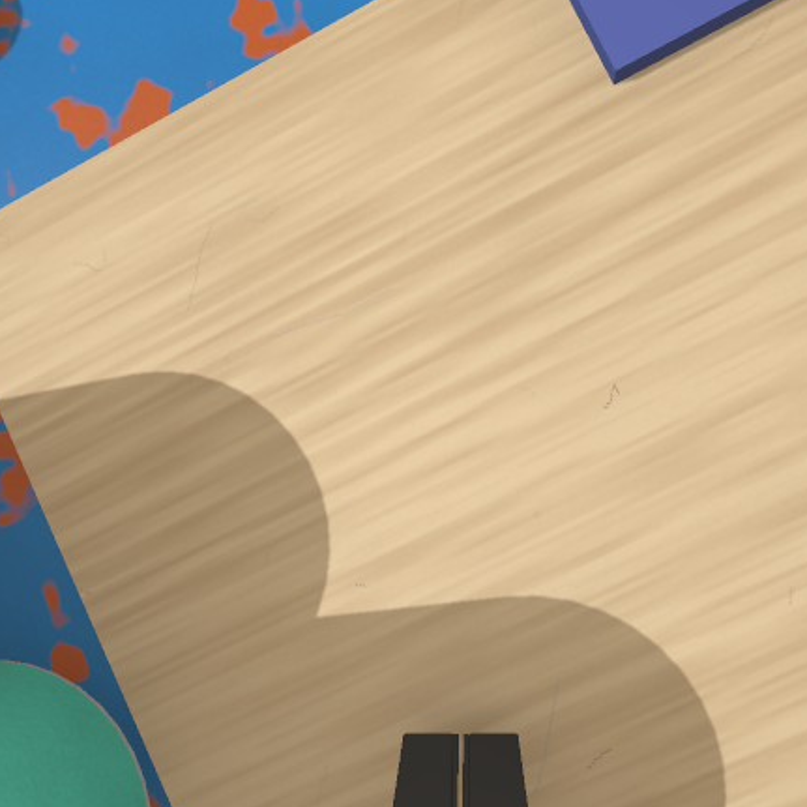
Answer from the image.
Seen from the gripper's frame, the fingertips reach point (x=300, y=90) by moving 1.0 in to the left, 3.3 in up and 2.5 in forward.
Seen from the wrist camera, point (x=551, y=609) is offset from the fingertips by 0.6 in to the right.
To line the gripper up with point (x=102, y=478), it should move 2.4 in to the left and 1.1 in up.
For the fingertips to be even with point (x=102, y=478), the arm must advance 1.3 in.
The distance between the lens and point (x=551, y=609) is 5.0 in.
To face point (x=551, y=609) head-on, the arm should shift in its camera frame up.
